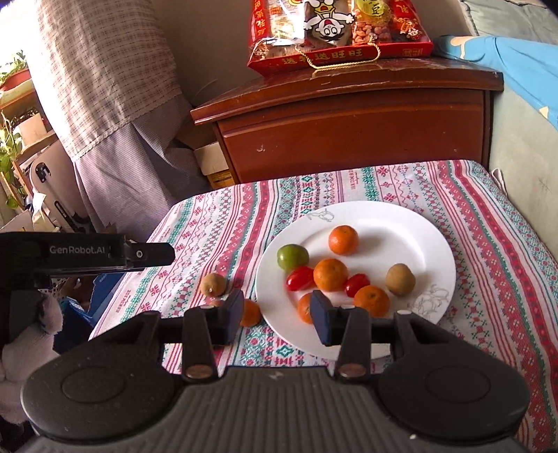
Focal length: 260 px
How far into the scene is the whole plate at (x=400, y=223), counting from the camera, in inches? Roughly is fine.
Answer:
Around 11in.
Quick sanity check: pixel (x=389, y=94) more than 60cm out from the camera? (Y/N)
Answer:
N.
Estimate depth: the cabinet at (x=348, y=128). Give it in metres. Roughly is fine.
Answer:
Around 0.35m.
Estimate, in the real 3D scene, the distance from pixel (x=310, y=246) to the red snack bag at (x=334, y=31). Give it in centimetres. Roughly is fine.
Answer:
Around 44cm.
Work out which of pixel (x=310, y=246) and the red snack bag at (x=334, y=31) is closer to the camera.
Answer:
Pixel (x=310, y=246).
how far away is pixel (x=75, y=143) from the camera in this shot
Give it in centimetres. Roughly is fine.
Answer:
Around 48cm.
